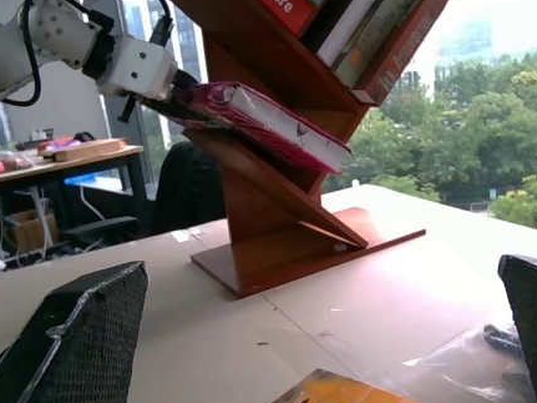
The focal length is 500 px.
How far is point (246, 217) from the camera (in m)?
0.658
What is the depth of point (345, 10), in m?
0.480
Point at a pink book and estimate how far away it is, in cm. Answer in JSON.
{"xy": [231, 105], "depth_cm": 40.5}
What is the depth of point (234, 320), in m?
0.470
